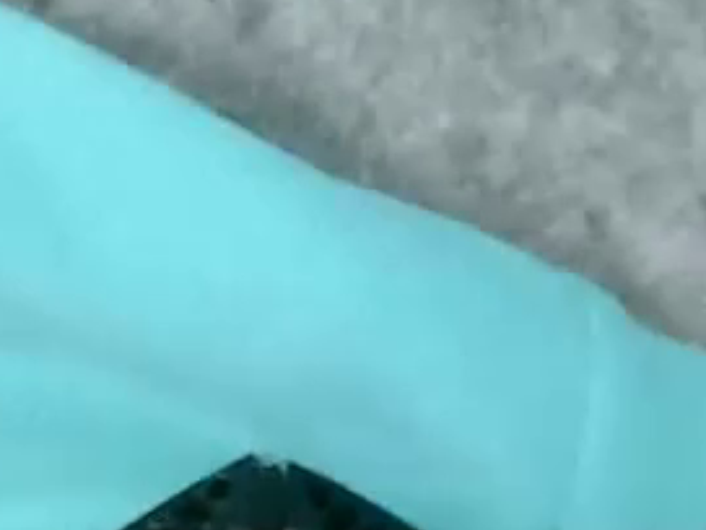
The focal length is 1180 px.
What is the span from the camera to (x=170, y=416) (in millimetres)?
123

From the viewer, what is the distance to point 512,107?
120 millimetres

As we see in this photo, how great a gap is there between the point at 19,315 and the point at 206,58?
0.03m

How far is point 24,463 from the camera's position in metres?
0.12

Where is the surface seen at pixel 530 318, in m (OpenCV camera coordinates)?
(0.018, 0.006, 0.122)

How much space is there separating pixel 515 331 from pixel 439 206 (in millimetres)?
15

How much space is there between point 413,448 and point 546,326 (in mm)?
19

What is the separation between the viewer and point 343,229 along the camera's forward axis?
0.387 ft

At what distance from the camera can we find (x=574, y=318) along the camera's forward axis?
0.12 metres

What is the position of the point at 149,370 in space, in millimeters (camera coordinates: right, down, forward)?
(-21, 11, 122)

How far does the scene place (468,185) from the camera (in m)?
0.12

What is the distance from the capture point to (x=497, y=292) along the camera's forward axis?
4.77 inches

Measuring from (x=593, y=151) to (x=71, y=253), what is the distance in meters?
0.05

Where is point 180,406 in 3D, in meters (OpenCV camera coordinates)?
(-0.018, 0.015, 0.123)

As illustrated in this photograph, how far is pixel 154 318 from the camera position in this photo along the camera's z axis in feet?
0.40

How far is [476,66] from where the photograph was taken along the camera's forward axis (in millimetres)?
118
